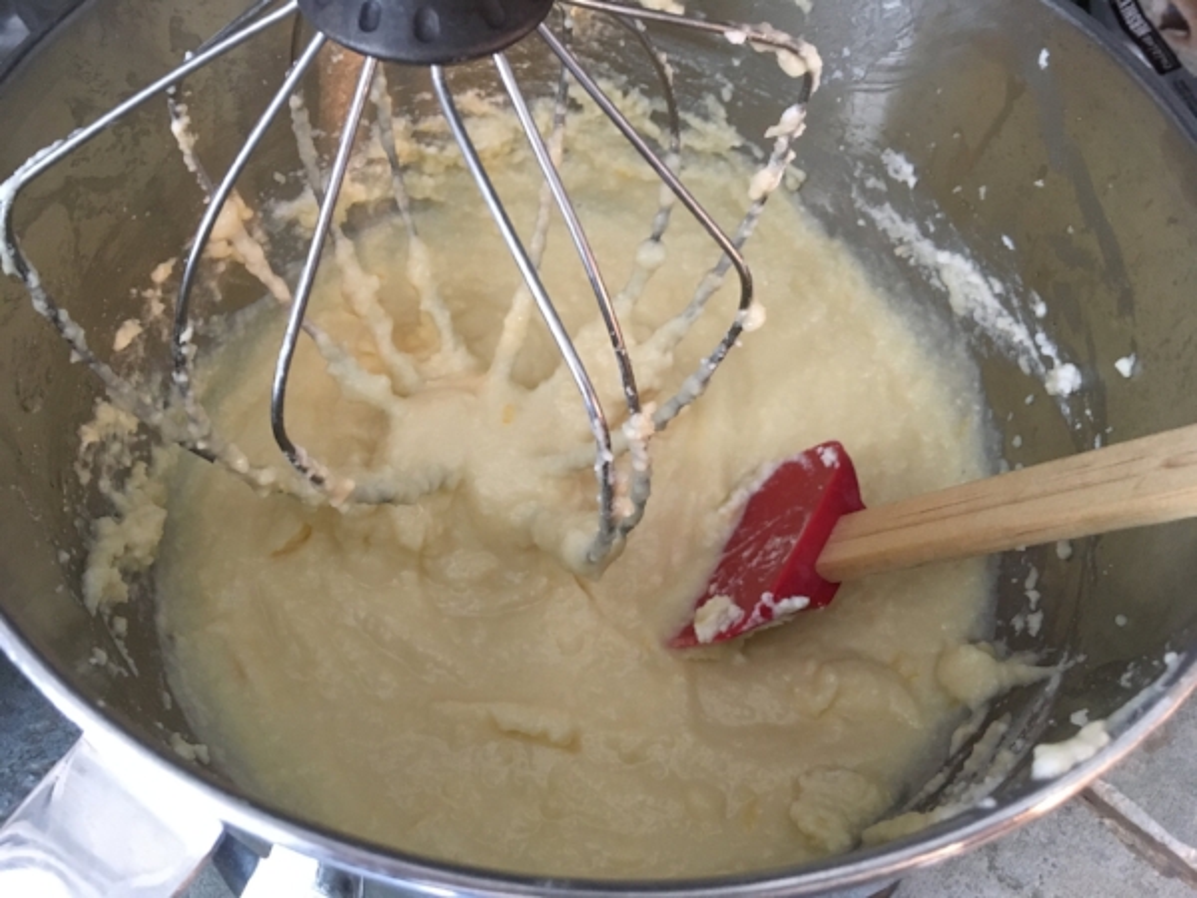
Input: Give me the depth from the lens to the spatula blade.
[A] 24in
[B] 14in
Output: B
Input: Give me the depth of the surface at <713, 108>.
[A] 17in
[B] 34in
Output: A
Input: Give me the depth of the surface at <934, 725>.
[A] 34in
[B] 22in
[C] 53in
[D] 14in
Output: D
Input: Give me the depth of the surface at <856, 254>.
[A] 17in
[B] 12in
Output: A
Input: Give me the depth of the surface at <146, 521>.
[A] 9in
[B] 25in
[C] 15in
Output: C
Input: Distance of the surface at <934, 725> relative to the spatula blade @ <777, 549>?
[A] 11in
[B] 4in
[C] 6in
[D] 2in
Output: D
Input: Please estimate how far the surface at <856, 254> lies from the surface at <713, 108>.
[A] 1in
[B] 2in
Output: B
